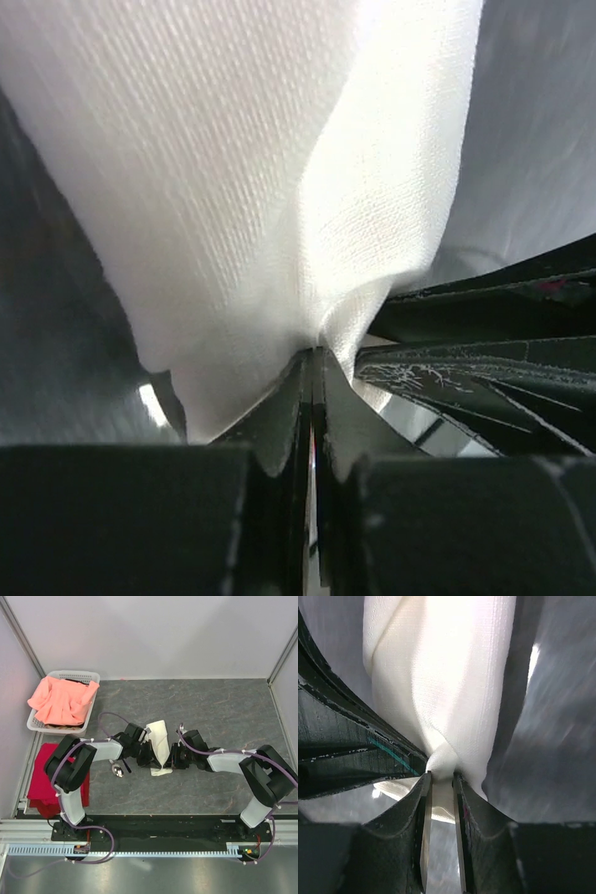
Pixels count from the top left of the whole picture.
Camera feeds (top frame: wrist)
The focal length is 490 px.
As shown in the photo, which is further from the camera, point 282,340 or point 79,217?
point 282,340

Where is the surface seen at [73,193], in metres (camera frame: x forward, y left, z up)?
(0.080, 0.036, 0.017)

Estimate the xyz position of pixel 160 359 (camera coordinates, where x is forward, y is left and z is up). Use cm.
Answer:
(11.2, 3.1, -1.4)

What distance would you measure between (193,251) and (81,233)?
0.02m

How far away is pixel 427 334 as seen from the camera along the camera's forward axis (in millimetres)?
160

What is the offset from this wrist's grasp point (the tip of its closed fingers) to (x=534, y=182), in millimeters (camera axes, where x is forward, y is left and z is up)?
(84, -111, 76)

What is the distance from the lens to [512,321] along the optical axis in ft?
0.50

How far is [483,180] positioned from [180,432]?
0.14 m

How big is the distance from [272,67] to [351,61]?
17 millimetres

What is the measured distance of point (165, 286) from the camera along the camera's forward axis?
9.9cm

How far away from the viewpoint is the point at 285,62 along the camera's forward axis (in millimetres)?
88

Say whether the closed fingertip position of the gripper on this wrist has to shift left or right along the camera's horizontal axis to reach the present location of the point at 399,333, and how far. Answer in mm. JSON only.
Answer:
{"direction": "right", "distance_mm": 29}

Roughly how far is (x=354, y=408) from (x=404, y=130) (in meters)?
0.07

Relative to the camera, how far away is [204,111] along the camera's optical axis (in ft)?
0.28

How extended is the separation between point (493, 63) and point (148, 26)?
4.71 inches

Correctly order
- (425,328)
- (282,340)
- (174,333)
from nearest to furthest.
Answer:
1. (174,333)
2. (282,340)
3. (425,328)

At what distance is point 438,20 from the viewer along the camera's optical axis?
10.3 centimetres

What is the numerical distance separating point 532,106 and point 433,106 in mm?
99

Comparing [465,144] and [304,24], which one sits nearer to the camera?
[304,24]

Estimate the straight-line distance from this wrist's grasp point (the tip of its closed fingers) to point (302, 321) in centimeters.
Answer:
2.3

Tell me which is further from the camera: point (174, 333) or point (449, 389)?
point (449, 389)

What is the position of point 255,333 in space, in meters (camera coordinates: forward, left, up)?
(0.120, 0.010, -0.009)

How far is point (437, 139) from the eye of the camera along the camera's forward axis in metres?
0.12

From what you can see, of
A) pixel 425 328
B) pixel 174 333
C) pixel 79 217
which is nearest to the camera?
pixel 79 217

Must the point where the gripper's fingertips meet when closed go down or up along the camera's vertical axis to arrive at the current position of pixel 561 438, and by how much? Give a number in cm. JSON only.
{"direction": "down", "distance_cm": 2.1}

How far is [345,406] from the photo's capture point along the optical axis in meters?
0.10

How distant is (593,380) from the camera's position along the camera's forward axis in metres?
0.11
